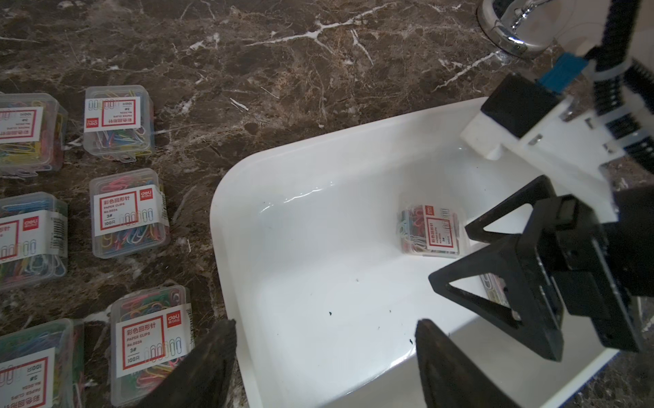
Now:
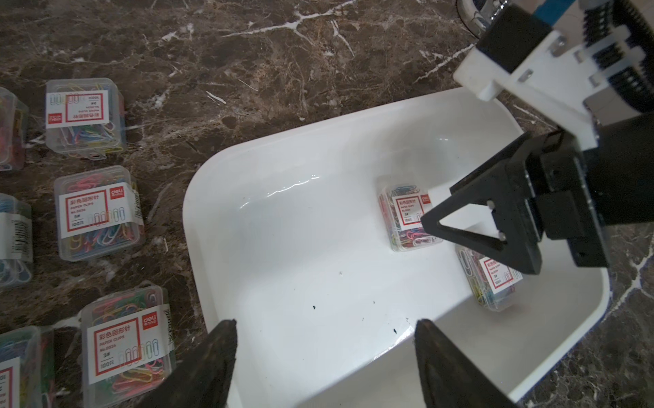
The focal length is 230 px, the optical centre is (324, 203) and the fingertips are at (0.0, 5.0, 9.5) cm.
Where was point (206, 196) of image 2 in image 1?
[230, 201]
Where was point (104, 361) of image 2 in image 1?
[130, 356]
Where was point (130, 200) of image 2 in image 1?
[158, 202]
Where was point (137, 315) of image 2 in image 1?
[162, 313]
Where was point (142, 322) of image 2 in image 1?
[166, 320]
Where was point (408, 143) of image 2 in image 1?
[426, 152]
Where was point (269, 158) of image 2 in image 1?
[289, 166]
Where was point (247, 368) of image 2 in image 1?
[265, 371]
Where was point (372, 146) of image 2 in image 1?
[390, 155]
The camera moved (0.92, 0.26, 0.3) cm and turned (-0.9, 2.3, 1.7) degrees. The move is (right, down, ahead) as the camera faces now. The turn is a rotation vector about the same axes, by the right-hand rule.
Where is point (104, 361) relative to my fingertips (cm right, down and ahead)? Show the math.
In image 1: (130, 356)
Lens distortion: small
Corrected for the turn = (130, 356) rotated by (0.9, -2.3, -1.7) degrees = (121, 362)
Shift in x = 121 - 104 = 17 px
Pixels from centre = 121 - 324 = -203 px
Depth = (focal length * move right - pixels from centre * move ahead) / shift = (230 * 0.92 - (-203) * 0.3) / 17 = (211.6 - (-60.9)) / 17 = 272.5 / 17 = 16.0 cm
Right of the camera ≈ -15.4 cm
Down from the camera ≈ 10.4 cm
Offset = (right, down, depth) - fingertips = (-15.4, 10.4, 16.0) - (0.0, 5.0, 9.5) = (-15.4, 5.4, 6.5) cm
If I closed now, would that point be between the fingertips? no
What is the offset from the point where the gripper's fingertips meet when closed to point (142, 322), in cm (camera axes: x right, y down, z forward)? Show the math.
In image 1: (166, 320)
Lens distortion: small
Corrected for the turn = (166, 320) rotated by (0.9, -2.3, -1.7) degrees = (157, 324)
Shift in x = 157 - 142 = 15 px
Pixels from centre = 157 - 324 = -167 px
Depth = (focal length * move right - pixels from centre * move ahead) / shift = (230 * 0.92 - (-167) * 0.3) / 15 = (211.6 - (-50.1)) / 15 = 261.7 / 15 = 17.4 cm
Right of the camera ≈ -13.8 cm
Down from the camera ≈ 8.6 cm
Offset = (right, down, depth) - fingertips = (-13.8, 8.6, 17.4) - (0.0, 5.0, 9.5) = (-13.8, 3.6, 7.9) cm
If I closed now, would that point be between the fingertips? no
